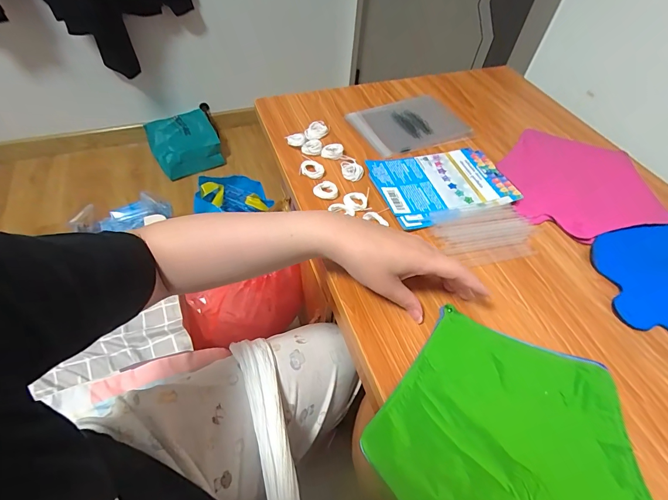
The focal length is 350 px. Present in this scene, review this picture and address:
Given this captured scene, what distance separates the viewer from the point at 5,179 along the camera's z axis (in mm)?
1540

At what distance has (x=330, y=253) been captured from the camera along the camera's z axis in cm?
34.1

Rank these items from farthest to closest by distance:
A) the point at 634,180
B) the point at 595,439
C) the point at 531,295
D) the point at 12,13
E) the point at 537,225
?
the point at 12,13 > the point at 634,180 > the point at 537,225 > the point at 531,295 > the point at 595,439

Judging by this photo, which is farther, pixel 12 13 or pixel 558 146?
pixel 12 13

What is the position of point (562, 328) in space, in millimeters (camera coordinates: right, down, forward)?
(249, 86, 376)

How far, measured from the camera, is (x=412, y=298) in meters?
0.352

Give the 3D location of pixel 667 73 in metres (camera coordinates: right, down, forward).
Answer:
(0.887, -0.471, 0.915)

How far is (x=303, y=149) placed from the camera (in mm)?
532

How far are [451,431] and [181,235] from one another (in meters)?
0.328

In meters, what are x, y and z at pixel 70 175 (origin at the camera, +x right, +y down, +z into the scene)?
(-1.193, -0.336, 1.592)

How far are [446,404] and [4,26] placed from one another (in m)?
1.684

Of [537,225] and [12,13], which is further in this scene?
[12,13]

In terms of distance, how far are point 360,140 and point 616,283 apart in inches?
15.30

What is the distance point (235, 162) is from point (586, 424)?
5.484ft

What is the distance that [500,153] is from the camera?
0.557m

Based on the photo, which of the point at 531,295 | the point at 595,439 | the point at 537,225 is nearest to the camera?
the point at 595,439

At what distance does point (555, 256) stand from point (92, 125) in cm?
182.1

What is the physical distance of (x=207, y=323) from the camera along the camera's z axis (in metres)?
0.735

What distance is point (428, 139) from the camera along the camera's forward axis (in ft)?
1.906

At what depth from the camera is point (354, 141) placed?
1.794ft

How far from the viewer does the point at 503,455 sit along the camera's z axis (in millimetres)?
295

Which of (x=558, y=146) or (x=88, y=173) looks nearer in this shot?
(x=558, y=146)

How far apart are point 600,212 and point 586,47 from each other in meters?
0.707
